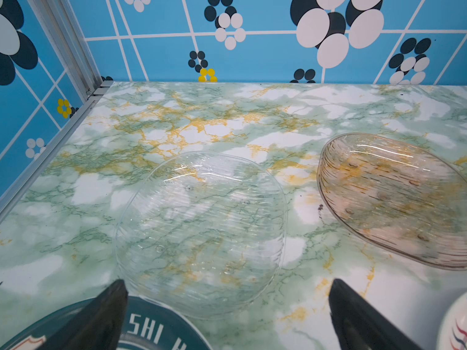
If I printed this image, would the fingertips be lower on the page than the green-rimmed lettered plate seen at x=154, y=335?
No.
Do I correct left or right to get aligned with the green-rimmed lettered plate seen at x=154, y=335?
Left, as far as I can tell.
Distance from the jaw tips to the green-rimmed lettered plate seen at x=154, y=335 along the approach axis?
That'd be 2.0 cm.
